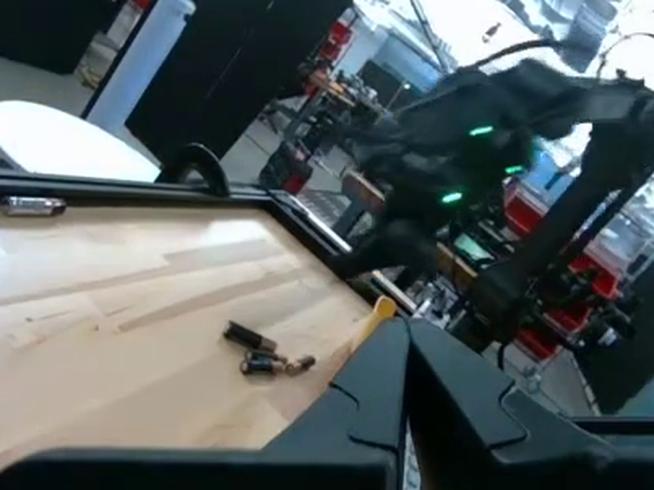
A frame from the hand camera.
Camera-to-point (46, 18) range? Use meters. 3.15 m
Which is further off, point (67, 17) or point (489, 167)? point (67, 17)
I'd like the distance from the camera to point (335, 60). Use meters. 4.51 m
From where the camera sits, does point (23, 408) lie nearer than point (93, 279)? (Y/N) Y
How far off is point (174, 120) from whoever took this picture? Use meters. 2.94 m
